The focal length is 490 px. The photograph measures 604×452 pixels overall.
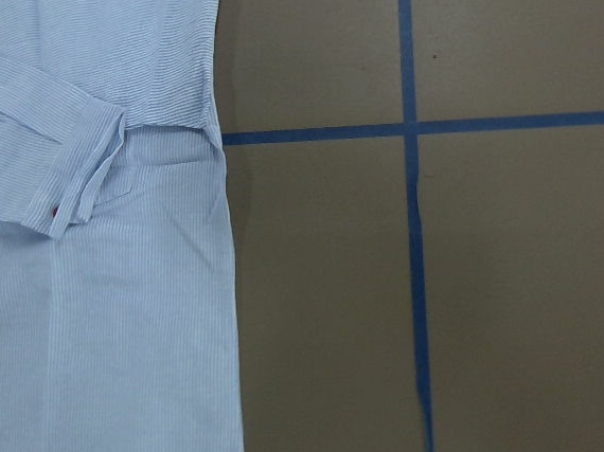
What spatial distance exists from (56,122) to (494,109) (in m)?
0.35

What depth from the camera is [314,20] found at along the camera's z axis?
1.296ft

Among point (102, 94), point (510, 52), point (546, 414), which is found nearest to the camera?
point (546, 414)

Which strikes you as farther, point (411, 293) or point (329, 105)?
point (329, 105)

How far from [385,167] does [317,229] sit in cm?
6.9

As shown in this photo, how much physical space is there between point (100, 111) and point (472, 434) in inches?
14.87

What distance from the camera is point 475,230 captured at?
355mm

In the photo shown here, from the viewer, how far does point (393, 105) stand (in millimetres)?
376

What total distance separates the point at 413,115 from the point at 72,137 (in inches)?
10.86

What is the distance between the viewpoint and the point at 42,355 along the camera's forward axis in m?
0.38

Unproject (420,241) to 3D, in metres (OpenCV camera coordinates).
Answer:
(0.086, 0.012, 0.359)

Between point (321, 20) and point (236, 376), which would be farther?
point (321, 20)

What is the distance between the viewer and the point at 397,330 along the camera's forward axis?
0.35 meters

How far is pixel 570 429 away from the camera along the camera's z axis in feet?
1.08

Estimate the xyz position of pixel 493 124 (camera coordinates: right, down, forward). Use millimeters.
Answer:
(142, -76, 364)

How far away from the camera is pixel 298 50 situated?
393 millimetres

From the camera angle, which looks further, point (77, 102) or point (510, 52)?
point (77, 102)

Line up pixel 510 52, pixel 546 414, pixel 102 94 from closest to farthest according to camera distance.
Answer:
1. pixel 546 414
2. pixel 510 52
3. pixel 102 94

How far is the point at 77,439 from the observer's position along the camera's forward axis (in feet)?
1.21

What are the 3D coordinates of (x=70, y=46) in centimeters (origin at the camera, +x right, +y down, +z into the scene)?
(-19.9, -15.5, 41.9)

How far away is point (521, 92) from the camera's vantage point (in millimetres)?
365

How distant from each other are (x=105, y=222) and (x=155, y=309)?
0.08 m
